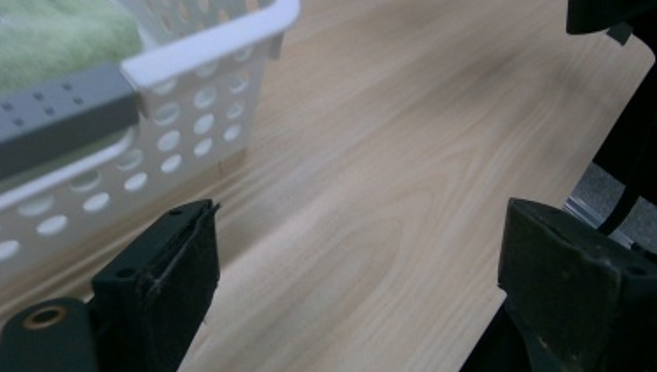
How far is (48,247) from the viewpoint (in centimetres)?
13.3

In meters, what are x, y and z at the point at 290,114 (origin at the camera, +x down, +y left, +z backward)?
(-0.040, 0.021, -0.211)

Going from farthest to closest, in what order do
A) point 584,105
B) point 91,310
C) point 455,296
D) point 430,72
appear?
point 584,105, point 430,72, point 455,296, point 91,310

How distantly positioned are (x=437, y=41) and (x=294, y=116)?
0.151 m

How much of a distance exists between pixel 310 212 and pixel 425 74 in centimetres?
14.6

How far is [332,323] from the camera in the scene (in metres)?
0.154

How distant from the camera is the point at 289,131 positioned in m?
0.204

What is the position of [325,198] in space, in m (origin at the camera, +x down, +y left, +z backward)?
(0.006, 0.001, -0.187)

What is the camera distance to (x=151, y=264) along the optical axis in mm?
66

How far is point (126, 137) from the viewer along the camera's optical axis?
0.390ft

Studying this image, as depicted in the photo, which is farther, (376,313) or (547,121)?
(547,121)

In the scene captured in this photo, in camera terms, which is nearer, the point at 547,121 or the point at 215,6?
the point at 215,6

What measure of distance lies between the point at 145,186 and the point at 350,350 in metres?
0.104

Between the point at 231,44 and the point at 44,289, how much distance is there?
4.32 inches

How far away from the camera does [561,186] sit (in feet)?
0.785

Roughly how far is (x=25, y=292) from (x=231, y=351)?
2.94 inches

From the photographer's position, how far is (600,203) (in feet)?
3.955

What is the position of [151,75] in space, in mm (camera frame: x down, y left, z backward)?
(-27, 44, -94)

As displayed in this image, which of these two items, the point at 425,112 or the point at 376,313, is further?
the point at 425,112

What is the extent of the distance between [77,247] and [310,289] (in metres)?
0.092

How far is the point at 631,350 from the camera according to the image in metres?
0.061

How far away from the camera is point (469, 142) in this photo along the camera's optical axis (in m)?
0.238

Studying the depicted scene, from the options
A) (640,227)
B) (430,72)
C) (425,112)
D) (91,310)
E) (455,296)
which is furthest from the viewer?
(640,227)
